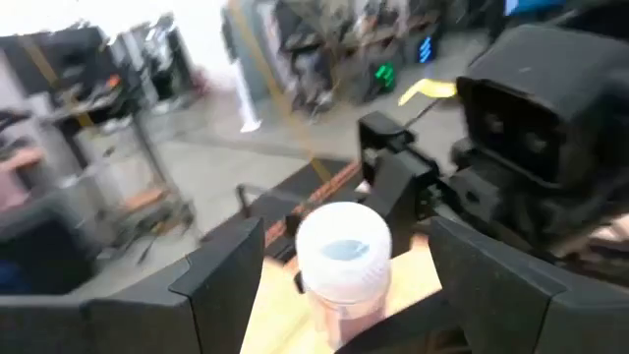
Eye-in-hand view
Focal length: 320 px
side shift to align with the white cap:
0.1 centimetres to the left
